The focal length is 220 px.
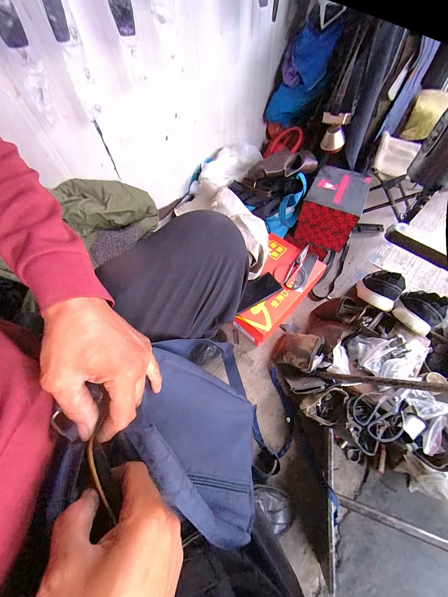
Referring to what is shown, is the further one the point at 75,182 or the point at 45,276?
the point at 75,182

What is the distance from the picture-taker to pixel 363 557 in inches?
17.11

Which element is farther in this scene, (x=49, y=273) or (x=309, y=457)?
(x=309, y=457)

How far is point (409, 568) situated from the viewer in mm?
415

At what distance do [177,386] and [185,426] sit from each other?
5.1 centimetres

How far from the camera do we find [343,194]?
0.62 meters

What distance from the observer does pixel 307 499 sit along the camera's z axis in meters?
0.48

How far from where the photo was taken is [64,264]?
0.20m

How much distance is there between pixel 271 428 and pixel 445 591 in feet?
1.26

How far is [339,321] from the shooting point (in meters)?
0.62

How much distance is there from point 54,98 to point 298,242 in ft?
2.27

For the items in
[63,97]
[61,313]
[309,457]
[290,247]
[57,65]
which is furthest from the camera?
[290,247]

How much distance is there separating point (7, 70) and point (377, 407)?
0.90 meters

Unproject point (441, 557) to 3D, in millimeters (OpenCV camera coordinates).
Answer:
(416, 496, 413)

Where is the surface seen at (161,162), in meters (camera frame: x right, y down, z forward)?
(-0.206, -0.445, 0.707)

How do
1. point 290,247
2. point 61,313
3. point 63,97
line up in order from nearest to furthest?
point 61,313
point 63,97
point 290,247

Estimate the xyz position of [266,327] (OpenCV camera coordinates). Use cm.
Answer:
(11.0, 7.4, 56.4)

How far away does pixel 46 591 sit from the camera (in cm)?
12.2

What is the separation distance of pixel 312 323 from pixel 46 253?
0.66m

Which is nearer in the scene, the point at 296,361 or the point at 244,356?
the point at 296,361

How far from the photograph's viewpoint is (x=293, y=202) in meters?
0.65

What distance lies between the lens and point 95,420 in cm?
19.3

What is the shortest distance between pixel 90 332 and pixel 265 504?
52.6cm
